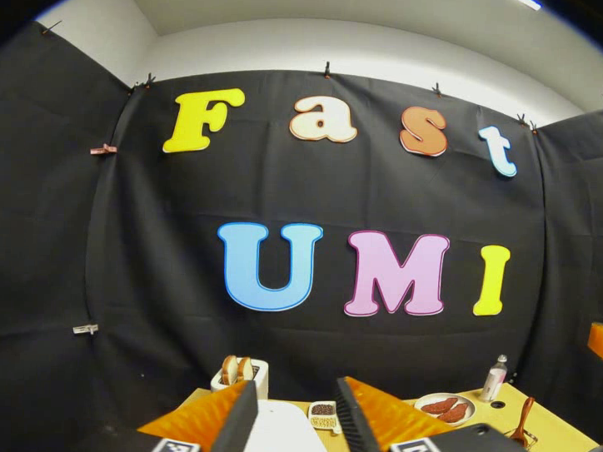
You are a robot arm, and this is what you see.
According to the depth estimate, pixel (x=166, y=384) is 695 mm from the camera.
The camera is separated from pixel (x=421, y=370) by 736 mm.
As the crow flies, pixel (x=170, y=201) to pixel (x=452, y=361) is 1202 mm.
